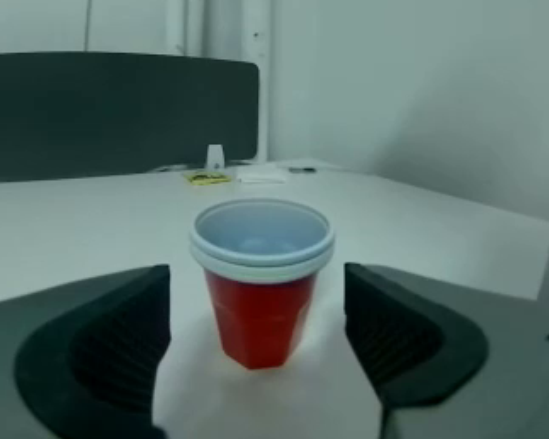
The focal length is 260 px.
which is deeper pixel (x=101, y=199) or pixel (x=221, y=43)
Use a full sentence.
Of the two, pixel (x=101, y=199) and pixel (x=221, y=43), the farther is pixel (x=221, y=43).
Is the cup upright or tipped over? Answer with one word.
Upright
depth check: pixel (x=412, y=80) vs pixel (x=182, y=315), which is farther
Use a full sentence.
When pixel (x=412, y=80) and pixel (x=182, y=315) are compared by camera distance, the farther is pixel (x=412, y=80).
Does the dark partition panel near (x=77, y=119) appear deeper in the image than pixel (x=427, y=176)? True or false?
False
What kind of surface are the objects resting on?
A white tabletop
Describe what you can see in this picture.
A red cup with a white rim and pale inside stands between two dark gripper fingers. Behind it are a few small items, including a yellow one and a white upright one, near a dark panel. The walls in the background are pale.
